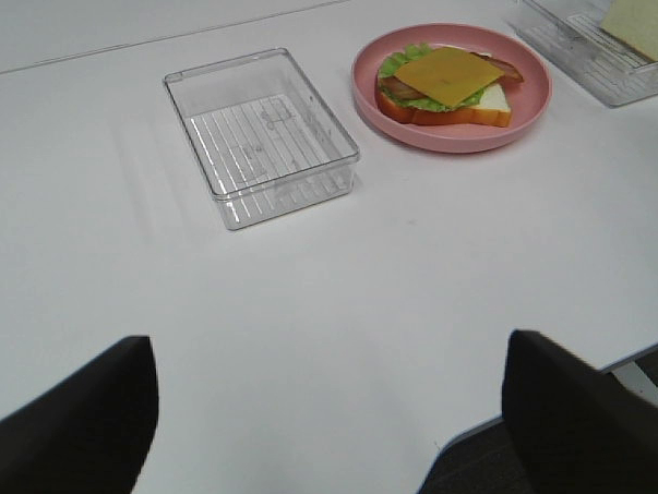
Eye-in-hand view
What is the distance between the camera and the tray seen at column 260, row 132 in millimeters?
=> 556 mm.
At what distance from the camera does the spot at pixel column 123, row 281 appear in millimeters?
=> 437 mm.
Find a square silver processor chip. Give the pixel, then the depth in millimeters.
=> Square silver processor chip not visible.
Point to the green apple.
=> Not in the image.
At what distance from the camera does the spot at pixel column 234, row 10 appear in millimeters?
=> 715 mm.
